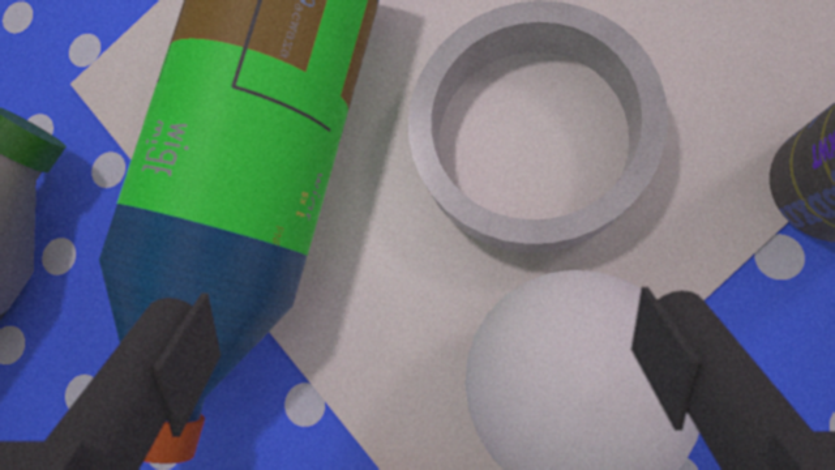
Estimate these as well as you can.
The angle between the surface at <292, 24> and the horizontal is 37 degrees.
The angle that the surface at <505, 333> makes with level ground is 50 degrees.
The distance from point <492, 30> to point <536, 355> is 13 centimetres.
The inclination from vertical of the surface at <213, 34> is 87 degrees.
